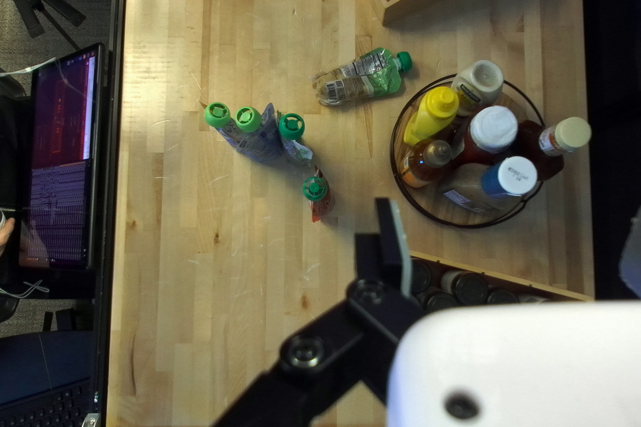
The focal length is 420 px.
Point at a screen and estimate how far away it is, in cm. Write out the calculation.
Location: (60, 159)
Edges: (53, 266), (62, 59)
Span in pixels = √((62 - 53)² + (266 - 59)²) = 207 px
Physical span ≈ 35.4 cm
Depth = focal length × physical span / span in pixels = 420 × 35.4 / 207 = 71.8 cm
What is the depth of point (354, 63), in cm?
68.3
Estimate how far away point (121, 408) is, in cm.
65.4
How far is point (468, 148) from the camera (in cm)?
54.8
